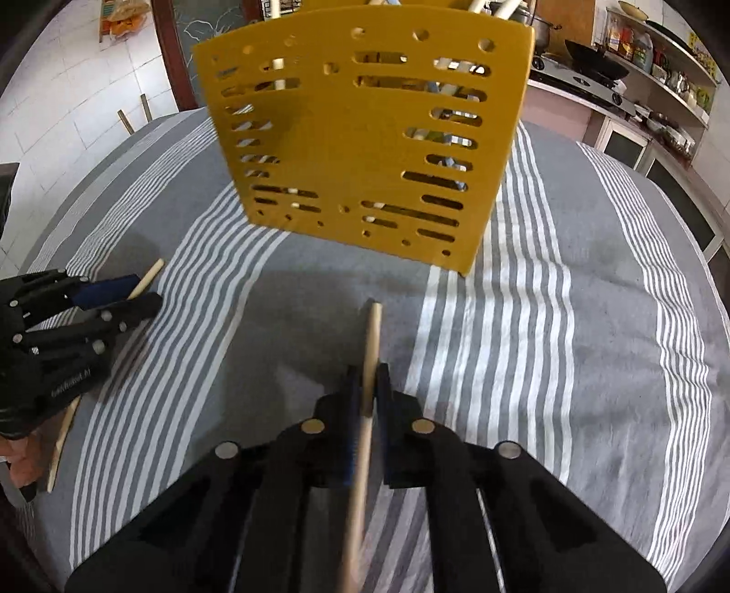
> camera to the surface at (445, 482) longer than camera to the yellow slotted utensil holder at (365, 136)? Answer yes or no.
No.
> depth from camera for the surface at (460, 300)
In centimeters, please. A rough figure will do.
Around 14 centimeters.
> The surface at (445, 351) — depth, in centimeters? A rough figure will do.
Around 13 centimeters.
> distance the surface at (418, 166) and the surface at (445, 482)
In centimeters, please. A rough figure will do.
Around 12 centimeters.
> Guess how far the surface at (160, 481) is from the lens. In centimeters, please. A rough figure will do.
Around 9 centimeters.
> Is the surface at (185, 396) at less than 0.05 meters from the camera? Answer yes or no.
No.
